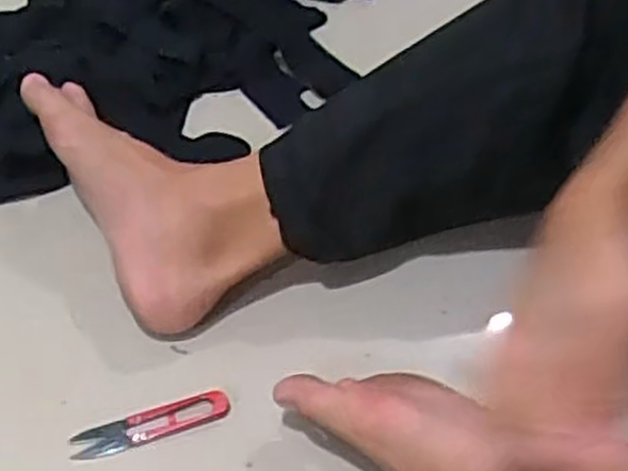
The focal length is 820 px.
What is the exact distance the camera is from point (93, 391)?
1.874 feet

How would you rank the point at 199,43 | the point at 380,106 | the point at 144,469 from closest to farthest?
the point at 144,469
the point at 380,106
the point at 199,43

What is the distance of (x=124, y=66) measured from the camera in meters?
0.770

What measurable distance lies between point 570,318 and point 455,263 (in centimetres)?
36.5

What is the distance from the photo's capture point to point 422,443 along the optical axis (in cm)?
49.3

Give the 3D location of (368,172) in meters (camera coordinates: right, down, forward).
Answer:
(0.039, -0.045, 0.592)

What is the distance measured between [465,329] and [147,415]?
0.789 ft

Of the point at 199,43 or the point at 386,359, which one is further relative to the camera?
the point at 199,43

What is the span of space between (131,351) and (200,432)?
83mm

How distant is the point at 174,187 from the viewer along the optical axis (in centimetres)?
59.9

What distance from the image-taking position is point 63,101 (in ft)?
2.121

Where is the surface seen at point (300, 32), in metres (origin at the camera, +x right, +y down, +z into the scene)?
(-0.015, -0.214, 0.869)

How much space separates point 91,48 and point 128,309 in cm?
28.6

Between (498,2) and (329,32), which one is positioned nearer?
(498,2)

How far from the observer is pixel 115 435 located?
1.816ft

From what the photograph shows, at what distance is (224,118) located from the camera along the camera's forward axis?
77.1 cm

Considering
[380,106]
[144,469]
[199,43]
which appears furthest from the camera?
[199,43]

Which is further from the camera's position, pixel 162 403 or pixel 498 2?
pixel 498 2

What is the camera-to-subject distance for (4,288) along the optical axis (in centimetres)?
63.4

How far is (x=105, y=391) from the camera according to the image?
0.572 meters

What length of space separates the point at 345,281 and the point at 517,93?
0.626ft

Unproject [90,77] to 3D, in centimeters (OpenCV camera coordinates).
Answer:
(-20.5, -14.5, 74.8)

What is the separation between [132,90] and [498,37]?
34.0cm
